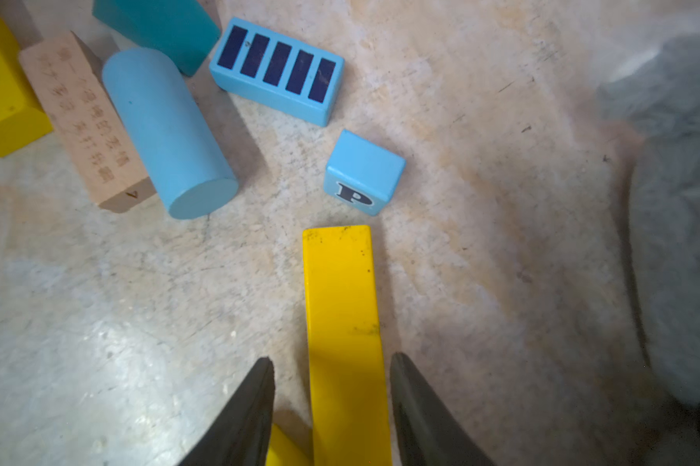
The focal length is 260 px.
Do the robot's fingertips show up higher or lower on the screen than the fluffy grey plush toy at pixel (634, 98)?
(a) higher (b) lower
b
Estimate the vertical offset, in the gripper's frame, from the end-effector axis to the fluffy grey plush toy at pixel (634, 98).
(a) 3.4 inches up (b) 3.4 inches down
a
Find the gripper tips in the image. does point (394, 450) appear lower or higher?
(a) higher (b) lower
b
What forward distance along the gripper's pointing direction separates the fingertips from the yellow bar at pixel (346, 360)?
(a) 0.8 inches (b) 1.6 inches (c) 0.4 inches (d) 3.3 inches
c
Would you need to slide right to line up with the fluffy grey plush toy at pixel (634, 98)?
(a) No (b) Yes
b
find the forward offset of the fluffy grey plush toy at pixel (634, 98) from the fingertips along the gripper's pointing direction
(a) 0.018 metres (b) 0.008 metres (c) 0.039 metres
c
